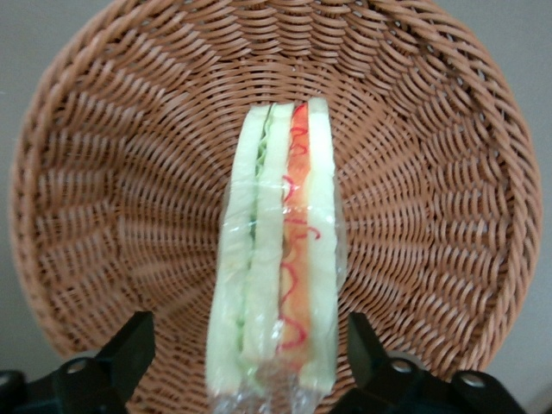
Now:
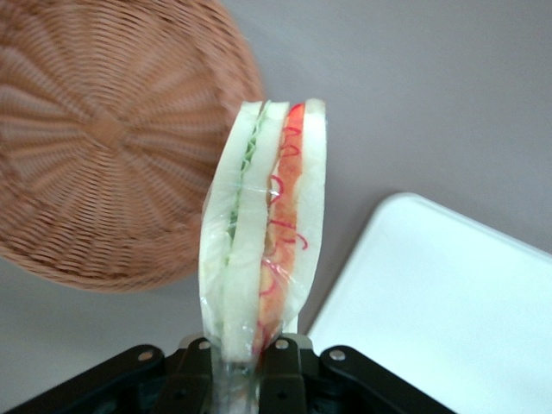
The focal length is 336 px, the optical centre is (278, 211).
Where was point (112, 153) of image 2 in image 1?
hidden
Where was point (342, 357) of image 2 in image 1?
on the gripper
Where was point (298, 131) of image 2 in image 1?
moved
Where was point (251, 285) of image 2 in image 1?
moved
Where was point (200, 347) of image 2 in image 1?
on the gripper
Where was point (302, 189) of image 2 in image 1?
moved
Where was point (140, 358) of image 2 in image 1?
on the gripper
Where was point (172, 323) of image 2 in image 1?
out of view
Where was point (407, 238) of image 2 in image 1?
out of view
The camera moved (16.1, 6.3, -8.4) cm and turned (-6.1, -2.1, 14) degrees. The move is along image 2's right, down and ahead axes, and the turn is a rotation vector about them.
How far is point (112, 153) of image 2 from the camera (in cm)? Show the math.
Match in image 1: hidden, so can't triangulate
Depth ≈ 31.9 cm
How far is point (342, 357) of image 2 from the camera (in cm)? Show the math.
Match in image 1: it moves with the camera, so can't triangulate
Depth ≈ 10.7 cm
